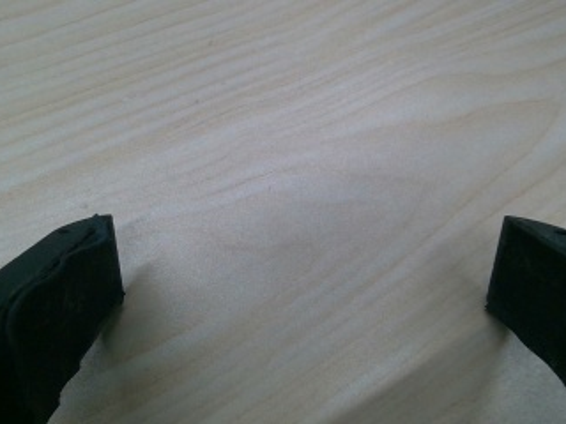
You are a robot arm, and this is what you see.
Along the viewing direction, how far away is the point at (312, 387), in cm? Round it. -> It's about 9 cm away.
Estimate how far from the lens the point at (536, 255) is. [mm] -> Looks like 73 mm.
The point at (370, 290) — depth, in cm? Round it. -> Looks like 10 cm.
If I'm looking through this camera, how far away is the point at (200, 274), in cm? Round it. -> Approximately 10 cm.
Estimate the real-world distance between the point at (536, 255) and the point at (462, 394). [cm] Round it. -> Around 4 cm, point to point.
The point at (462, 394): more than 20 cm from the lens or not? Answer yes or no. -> No
